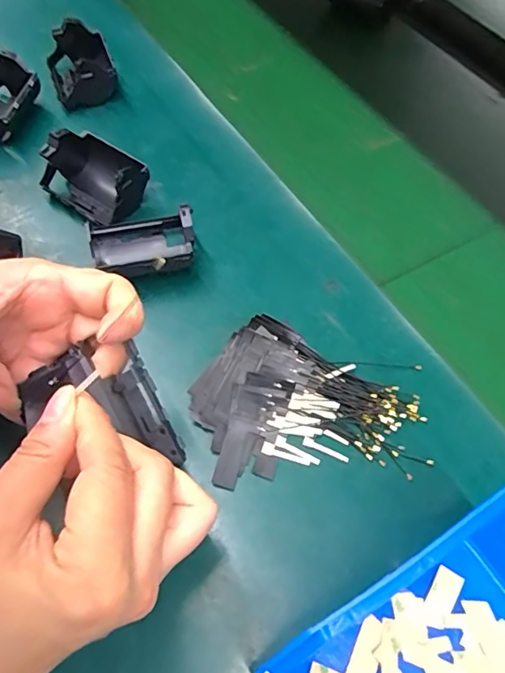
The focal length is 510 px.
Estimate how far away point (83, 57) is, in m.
0.429
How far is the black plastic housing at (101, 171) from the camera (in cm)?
38.2
